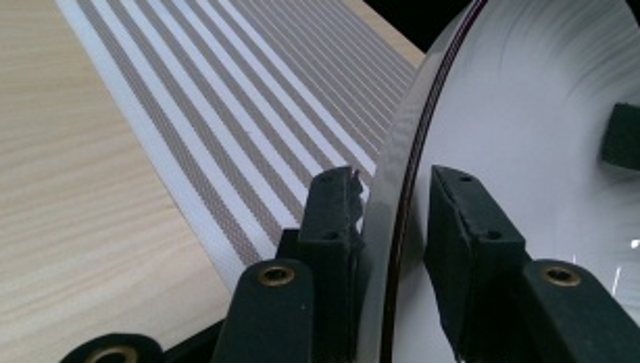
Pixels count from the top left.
Prompt: quick check: the spot at pixel (x=207, y=28) or the spot at pixel (x=197, y=180) closer to cam?
Response: spot at pixel (x=197, y=180)

Prompt: For this image, determine the depth of the spot at pixel (x=78, y=192). Answer in millimetres. A rough figure will do.
Response: 257

Prompt: Which of the spot at pixel (x=203, y=161) and the spot at pixel (x=230, y=74) is at the front, depth-wise?
Response: spot at pixel (x=203, y=161)

Prompt: Quick one: depth of the spot at pixel (x=578, y=90)? Answer in millimetres. A rough figure will do.
Response: 158

Prompt: How far is the spot at pixel (x=634, y=111) from me, looking through this camera? Answer in millimetres. A rough figure will do.
Response: 160

Prompt: how far away is the spot at pixel (x=207, y=28) from the spot at pixel (x=230, y=74)
Answer in millimetres. A rough figure will do.
Response: 66

